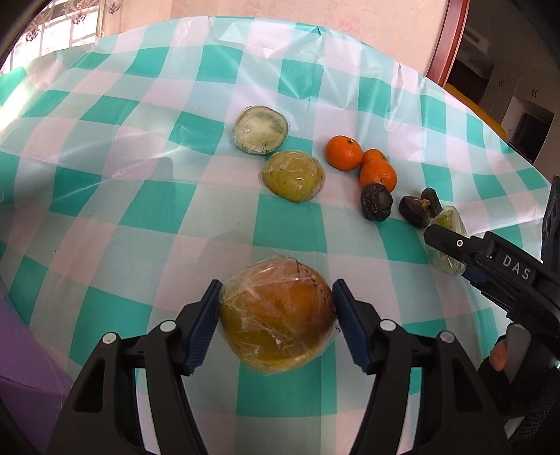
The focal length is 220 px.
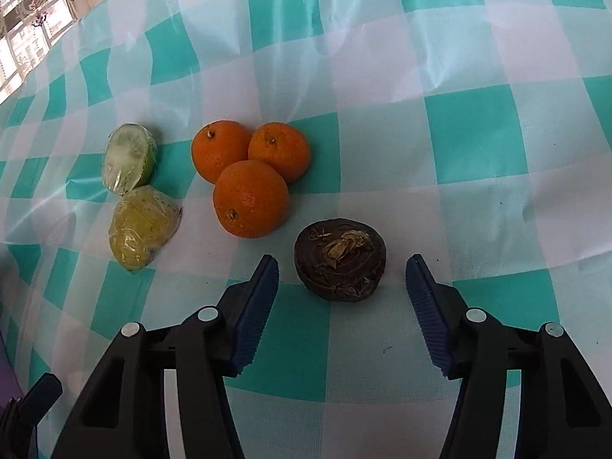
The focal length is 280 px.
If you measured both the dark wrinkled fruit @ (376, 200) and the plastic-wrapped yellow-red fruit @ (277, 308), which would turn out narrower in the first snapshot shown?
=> The dark wrinkled fruit
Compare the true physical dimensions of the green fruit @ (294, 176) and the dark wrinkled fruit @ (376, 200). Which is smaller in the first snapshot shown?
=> The dark wrinkled fruit
